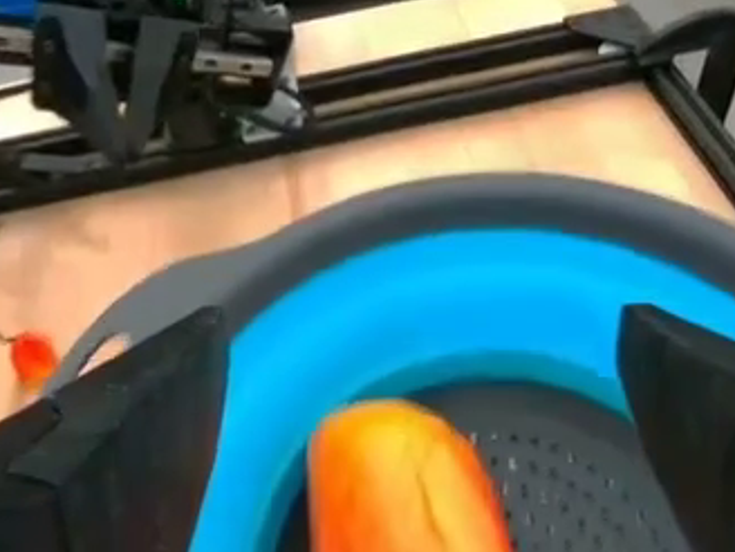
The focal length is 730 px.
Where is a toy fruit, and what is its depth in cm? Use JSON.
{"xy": [404, 510], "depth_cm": 18.3}
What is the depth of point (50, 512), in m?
0.057
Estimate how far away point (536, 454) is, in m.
0.242
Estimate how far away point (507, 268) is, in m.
0.227
